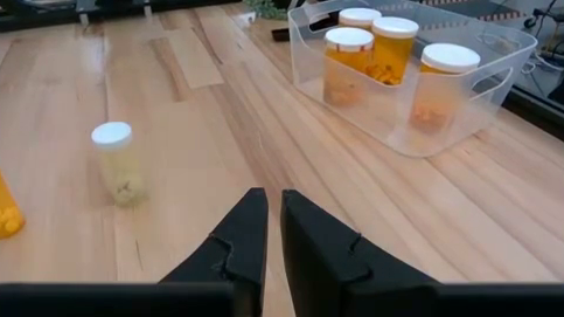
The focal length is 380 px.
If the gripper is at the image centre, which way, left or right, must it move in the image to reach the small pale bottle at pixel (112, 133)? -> left
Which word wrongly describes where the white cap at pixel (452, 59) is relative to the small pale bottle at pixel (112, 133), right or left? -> left
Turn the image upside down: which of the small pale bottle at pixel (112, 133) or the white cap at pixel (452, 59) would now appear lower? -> the white cap
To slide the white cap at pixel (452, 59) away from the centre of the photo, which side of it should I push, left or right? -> left
